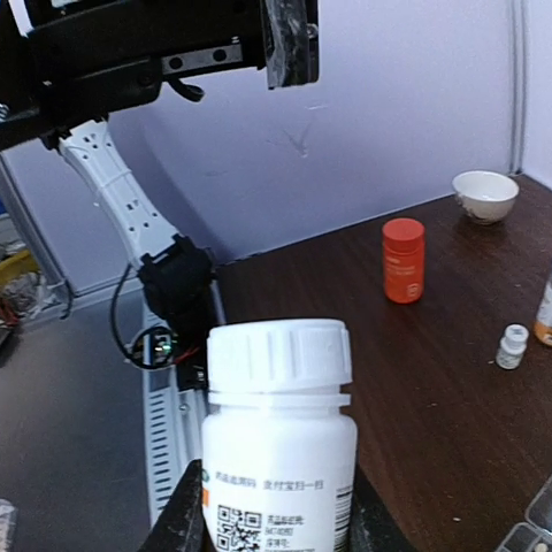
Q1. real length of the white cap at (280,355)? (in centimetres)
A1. 2.7 cm.

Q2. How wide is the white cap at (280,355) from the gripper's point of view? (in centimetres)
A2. 1.2 cm.

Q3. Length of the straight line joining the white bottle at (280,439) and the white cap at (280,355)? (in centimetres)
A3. 1.5 cm.

